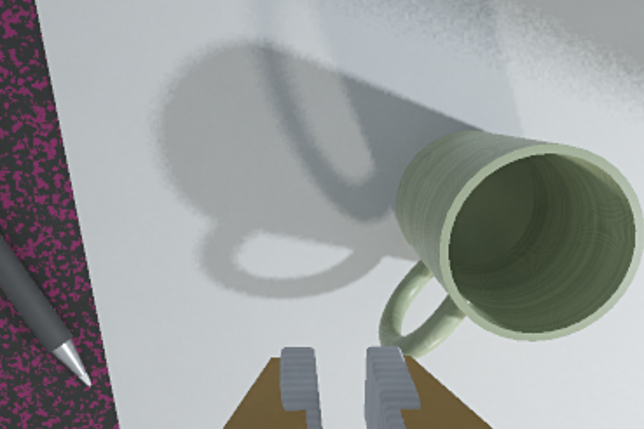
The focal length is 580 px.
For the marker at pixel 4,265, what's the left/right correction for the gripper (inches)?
The left/right displacement of the marker at pixel 4,265 relative to the tool tip is 5.7 in left.
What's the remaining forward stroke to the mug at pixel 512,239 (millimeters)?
The gripper's remaining advance to be level with the mug at pixel 512,239 is 164 mm.
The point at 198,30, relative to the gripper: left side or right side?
In the photo, the point at 198,30 is found to the left of the gripper.
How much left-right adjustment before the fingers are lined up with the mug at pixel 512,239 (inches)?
Measured left/right from the fingertips, the mug at pixel 512,239 sits 3.9 in right.
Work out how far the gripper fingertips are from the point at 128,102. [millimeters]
The distance separating the point at 128,102 from the fingertips is 199 mm.
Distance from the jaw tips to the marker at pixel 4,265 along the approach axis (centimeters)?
Ignoring sideways offset, the marker at pixel 4,265 is ahead of the fingertips along the approach axis by 15.9 cm.
